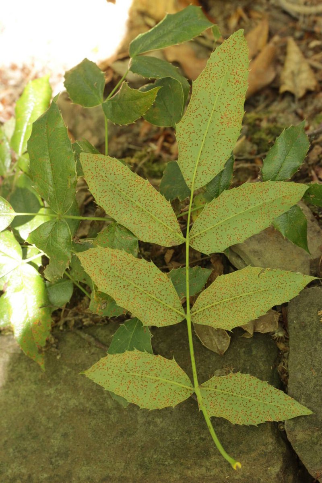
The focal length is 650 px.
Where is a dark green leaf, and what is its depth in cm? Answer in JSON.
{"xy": [53, 161], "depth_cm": 31.7}
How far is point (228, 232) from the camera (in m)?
0.30
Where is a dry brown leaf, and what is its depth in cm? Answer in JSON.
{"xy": [296, 72], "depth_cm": 45.8}
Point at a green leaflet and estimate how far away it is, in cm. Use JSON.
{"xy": [213, 113], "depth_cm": 30.0}
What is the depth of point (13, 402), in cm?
34.2
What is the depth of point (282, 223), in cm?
31.8
